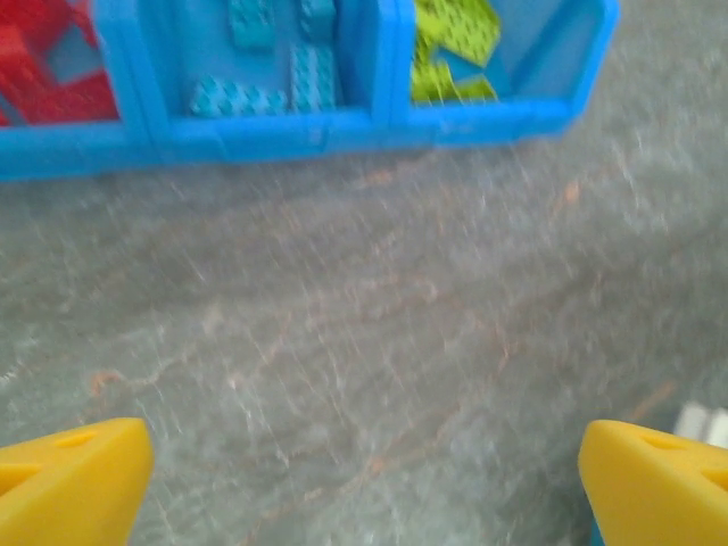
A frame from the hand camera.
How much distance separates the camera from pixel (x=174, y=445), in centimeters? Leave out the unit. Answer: 27.4
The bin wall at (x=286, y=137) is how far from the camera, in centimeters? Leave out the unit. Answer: 29.7
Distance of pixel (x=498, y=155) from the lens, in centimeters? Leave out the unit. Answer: 37.7
